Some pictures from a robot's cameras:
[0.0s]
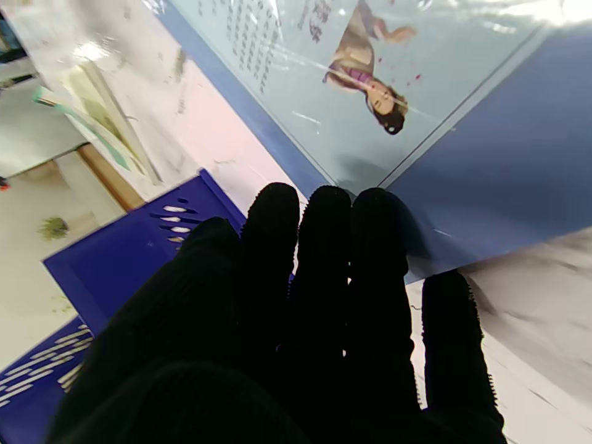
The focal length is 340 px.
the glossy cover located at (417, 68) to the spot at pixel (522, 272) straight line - 6.7 centimeters
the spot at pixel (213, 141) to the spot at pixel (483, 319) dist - 18.7 centimeters
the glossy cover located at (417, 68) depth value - 8.8 centimeters
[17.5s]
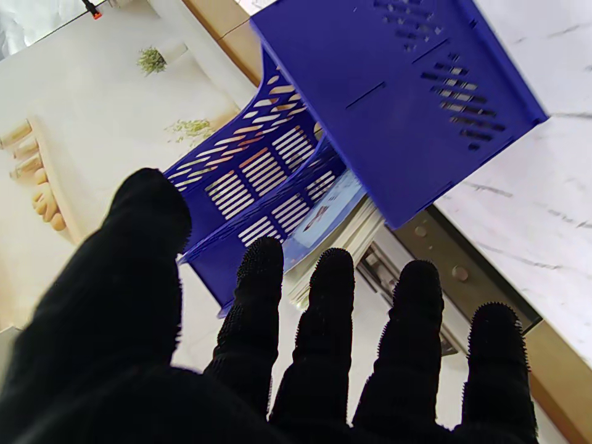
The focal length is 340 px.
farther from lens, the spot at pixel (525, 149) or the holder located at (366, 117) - the spot at pixel (525, 149)
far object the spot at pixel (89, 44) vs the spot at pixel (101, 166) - the spot at pixel (89, 44)
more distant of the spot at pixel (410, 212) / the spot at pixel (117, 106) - the spot at pixel (117, 106)
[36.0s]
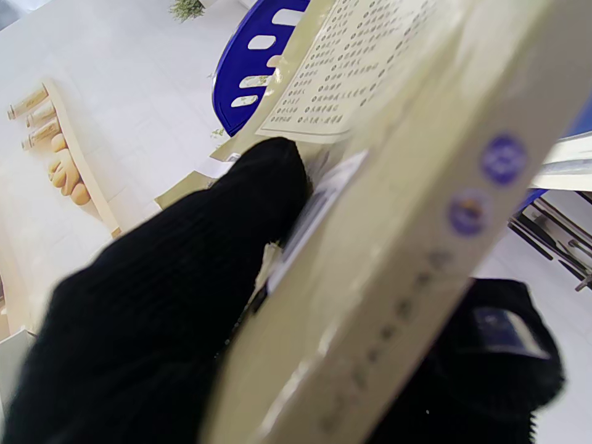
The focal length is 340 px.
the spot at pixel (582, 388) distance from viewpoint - 29.0 centimeters
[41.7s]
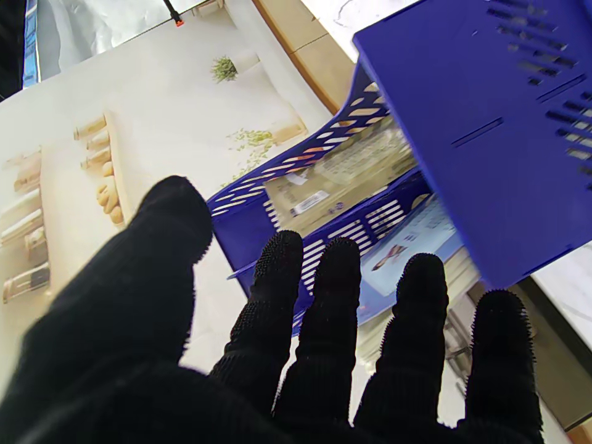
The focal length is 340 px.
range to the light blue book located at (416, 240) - 23.9 centimeters
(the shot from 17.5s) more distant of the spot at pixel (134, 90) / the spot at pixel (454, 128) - the spot at pixel (134, 90)
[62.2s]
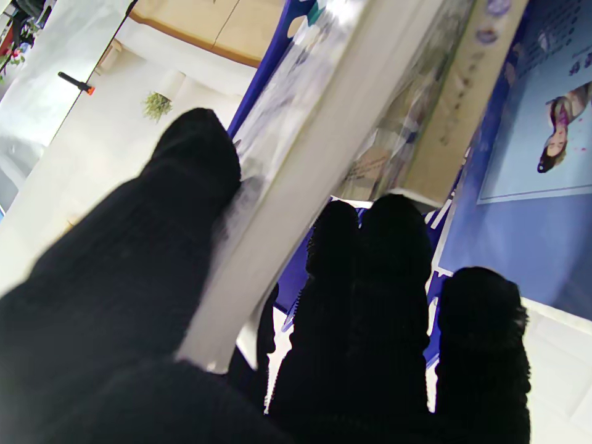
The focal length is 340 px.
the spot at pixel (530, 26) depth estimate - 14.6 centimeters
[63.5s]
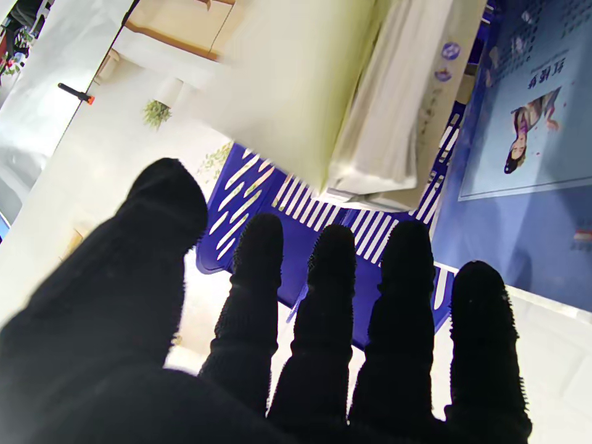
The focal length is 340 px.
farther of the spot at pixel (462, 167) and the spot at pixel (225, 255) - the spot at pixel (225, 255)
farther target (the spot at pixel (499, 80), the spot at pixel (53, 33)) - the spot at pixel (53, 33)
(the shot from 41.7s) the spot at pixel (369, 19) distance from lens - 42.1 centimeters
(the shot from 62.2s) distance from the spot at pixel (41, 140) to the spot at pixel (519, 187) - 252.0 centimeters
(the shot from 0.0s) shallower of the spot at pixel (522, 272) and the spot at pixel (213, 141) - the spot at pixel (522, 272)
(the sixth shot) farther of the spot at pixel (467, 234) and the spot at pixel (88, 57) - the spot at pixel (88, 57)
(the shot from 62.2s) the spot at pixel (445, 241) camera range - 17.6 centimeters
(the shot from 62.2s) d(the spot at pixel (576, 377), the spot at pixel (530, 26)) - 32.1 centimeters
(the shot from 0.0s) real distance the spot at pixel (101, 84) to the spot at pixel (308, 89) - 33.3 centimeters
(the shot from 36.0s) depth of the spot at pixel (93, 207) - 55.4 centimeters
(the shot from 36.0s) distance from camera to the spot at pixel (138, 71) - 68.1 centimeters
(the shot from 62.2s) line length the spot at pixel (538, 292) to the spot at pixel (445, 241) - 7.8 centimeters
